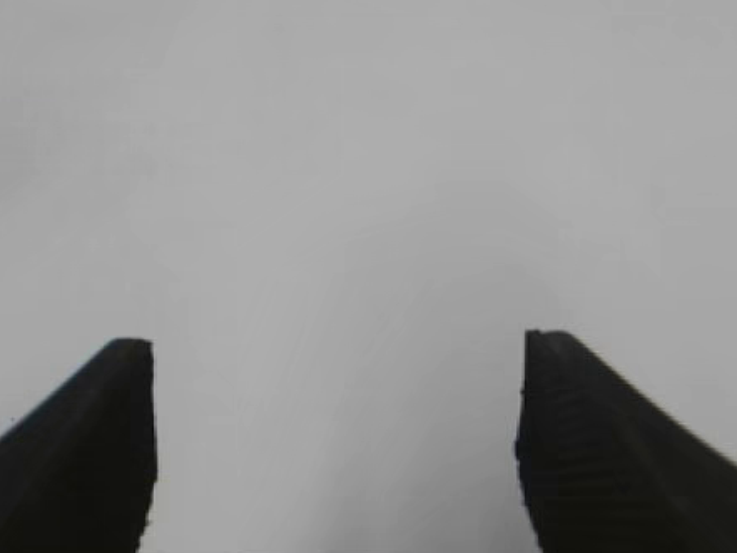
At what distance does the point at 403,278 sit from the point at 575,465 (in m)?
0.304

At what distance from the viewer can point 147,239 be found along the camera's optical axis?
16.41 inches

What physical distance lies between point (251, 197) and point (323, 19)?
14.3 cm

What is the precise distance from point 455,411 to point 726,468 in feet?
0.933

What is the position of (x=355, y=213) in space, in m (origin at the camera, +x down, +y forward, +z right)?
(-0.033, 0.424, -0.007)

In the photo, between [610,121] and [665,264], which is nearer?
[665,264]

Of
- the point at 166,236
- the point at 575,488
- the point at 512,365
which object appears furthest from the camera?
the point at 166,236

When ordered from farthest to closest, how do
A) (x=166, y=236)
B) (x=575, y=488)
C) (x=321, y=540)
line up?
(x=166, y=236) → (x=321, y=540) → (x=575, y=488)

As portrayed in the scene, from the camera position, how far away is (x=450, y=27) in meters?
0.495

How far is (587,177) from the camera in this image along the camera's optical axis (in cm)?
43.3

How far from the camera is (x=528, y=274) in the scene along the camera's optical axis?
0.402m

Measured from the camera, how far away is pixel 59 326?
1.283ft

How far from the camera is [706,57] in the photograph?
18.80 inches

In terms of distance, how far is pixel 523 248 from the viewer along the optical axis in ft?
1.346

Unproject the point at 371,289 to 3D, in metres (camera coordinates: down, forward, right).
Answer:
(0.006, 0.399, 0.002)

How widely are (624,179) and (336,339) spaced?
0.575 ft

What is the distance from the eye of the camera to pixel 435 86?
47.0 centimetres

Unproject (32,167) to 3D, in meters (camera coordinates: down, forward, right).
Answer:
(-0.059, 0.442, -0.183)

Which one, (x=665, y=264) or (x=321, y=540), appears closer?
(x=321, y=540)

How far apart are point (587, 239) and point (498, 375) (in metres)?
0.089

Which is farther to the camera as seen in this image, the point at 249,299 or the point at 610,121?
the point at 610,121

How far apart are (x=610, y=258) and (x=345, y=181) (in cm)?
14.1

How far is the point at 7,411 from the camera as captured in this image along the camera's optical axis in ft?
1.211
